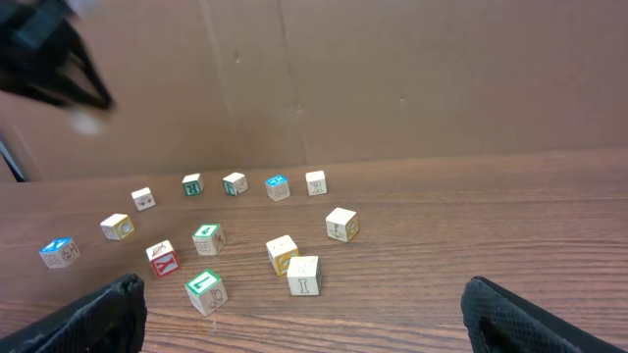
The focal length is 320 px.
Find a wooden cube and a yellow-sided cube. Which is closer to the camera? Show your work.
Wooden cube: at (60, 253), depth ≈ 44.9 cm
Yellow-sided cube: at (282, 248), depth ≈ 37.0 cm
Depths: 37.0 < 44.9
Closer: yellow-sided cube
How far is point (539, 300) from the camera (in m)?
0.288
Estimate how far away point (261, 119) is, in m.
0.641
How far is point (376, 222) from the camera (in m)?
0.439
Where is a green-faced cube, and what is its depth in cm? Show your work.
Position in the image: (206, 285)
Edge pixels: (195, 276), (218, 306)
Span in the image = sqrt((218 - 195)^2 + (306 - 276)^2) = 38 px
Physical span ≈ 4.1 cm
Distance from the camera = focal length * physical span / span in the image = 320 * 4.1 / 38 = 34.5 cm
